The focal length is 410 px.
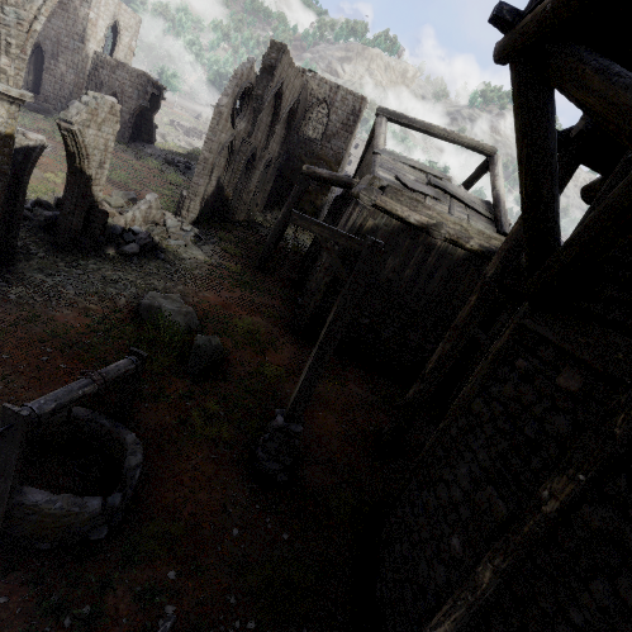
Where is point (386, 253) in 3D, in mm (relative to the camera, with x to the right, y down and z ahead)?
(2329, -2028, 13360)

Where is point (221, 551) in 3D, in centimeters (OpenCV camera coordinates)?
(-142, 352, 592)

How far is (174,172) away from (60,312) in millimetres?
24213

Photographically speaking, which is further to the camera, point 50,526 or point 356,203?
point 356,203

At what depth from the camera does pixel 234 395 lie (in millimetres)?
9338

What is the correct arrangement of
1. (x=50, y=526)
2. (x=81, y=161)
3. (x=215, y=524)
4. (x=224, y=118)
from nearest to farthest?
(x=50, y=526) < (x=215, y=524) < (x=81, y=161) < (x=224, y=118)

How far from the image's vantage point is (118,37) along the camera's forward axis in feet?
122

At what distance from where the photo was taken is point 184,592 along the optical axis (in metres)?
5.23

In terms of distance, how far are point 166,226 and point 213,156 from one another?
15.4 ft

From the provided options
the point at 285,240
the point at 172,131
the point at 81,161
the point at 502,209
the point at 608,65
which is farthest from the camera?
the point at 172,131

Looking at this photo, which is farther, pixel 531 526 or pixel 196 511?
pixel 196 511

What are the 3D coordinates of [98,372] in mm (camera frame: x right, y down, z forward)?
(-2929, 768, 5440)

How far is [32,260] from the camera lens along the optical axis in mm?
11090

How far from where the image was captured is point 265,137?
1007 inches

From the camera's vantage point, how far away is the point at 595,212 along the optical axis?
398cm

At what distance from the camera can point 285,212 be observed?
17507 mm

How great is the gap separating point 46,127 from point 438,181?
27.4m

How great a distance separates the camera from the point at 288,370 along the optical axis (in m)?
11.5

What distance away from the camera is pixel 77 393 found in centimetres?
502

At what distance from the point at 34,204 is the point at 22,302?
6668 millimetres

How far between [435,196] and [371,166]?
2.36 metres

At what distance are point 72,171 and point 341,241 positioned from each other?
921 cm
